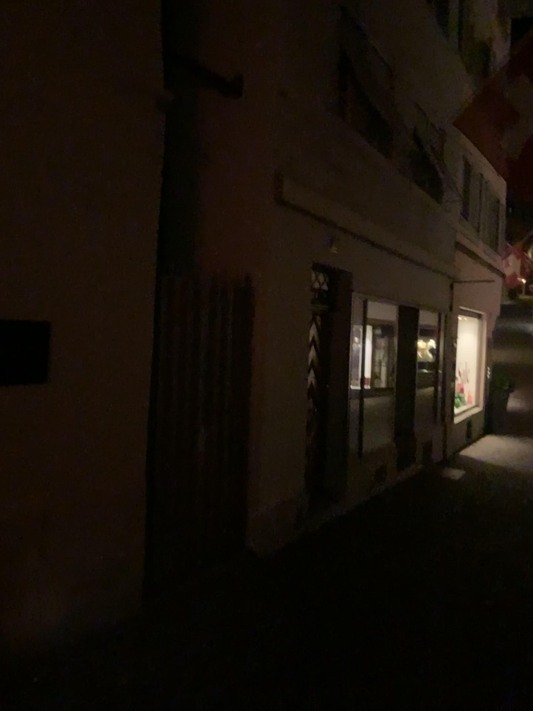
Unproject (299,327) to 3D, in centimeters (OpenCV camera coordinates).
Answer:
(29, -17, 498)

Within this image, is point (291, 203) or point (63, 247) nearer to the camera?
point (63, 247)

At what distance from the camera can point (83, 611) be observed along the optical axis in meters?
3.20

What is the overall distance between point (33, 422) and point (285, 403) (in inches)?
95.7

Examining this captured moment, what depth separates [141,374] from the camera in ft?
11.5

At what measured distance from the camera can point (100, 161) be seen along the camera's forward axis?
122 inches

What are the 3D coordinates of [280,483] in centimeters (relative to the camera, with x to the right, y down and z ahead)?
(12, 113, 493)

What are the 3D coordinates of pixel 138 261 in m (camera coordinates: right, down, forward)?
(-0.73, -0.50, 3.43)

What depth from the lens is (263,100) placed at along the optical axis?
4.64m

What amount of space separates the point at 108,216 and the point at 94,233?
14 centimetres

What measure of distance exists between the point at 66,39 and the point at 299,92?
2.26 meters

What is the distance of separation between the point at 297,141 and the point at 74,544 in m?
3.35

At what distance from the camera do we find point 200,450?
4160 mm

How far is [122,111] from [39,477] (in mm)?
1976

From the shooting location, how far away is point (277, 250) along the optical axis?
4711 mm

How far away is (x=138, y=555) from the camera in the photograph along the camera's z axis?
11.6 feet

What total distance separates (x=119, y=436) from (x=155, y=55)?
2.19m

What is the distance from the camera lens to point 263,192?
183 inches

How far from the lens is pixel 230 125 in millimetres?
4695
